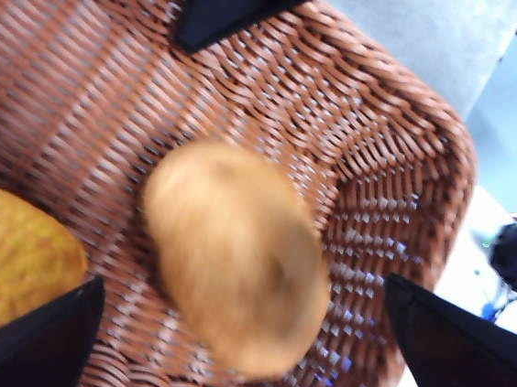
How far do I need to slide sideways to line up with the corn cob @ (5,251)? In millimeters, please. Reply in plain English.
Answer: The lateral shift required before the jaws line up with the corn cob @ (5,251) is 94 mm left.
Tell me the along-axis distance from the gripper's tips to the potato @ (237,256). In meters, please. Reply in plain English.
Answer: In the pointing direction, the distance still to close between the jaws and the potato @ (237,256) is 0.054 m.
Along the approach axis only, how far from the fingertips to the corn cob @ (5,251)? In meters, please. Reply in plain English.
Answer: The axial distance from the jaws to the corn cob @ (5,251) is 0.032 m.
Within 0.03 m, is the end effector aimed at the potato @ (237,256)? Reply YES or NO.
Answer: YES
